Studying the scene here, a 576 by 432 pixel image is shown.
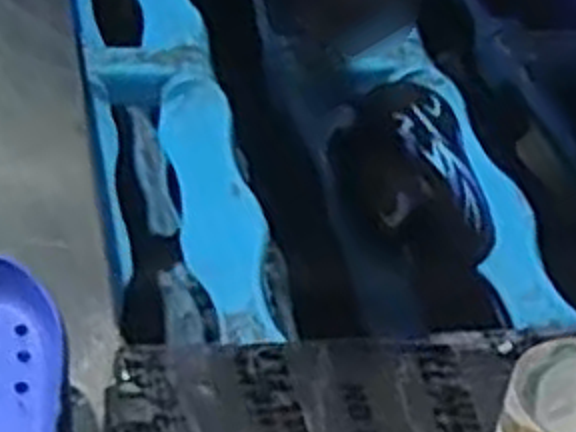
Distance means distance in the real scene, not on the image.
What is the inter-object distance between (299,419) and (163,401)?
6.7cm

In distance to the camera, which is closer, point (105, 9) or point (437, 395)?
point (437, 395)

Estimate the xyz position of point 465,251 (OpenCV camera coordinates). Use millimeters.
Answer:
(120, 24, 797)

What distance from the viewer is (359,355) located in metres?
0.609

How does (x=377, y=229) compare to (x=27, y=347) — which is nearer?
(x=27, y=347)

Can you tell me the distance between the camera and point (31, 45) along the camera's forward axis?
2.787ft

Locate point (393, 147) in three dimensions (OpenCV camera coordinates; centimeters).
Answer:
(7.3, -4.8, 81.8)

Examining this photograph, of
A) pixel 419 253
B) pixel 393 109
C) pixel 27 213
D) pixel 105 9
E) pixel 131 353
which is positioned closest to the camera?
pixel 131 353

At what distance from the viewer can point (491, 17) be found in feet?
3.466

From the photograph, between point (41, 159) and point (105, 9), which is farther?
point (105, 9)

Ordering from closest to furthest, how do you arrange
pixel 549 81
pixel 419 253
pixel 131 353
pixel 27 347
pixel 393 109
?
pixel 27 347 → pixel 131 353 → pixel 419 253 → pixel 393 109 → pixel 549 81

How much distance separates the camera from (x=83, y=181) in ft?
2.345

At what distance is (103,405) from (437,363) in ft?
0.581

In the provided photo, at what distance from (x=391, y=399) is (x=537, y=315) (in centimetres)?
18.9

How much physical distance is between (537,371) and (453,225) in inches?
9.96

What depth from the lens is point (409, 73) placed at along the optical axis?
964mm

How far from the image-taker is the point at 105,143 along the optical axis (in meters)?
0.882

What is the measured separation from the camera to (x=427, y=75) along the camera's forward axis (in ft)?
3.149

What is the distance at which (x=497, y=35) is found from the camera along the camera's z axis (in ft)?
3.428

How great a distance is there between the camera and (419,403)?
23.14 inches

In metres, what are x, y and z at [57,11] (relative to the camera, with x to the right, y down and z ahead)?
(-0.180, -0.160, 0.903)

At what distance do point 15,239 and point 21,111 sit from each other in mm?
154

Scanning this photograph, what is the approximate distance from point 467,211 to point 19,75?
327mm
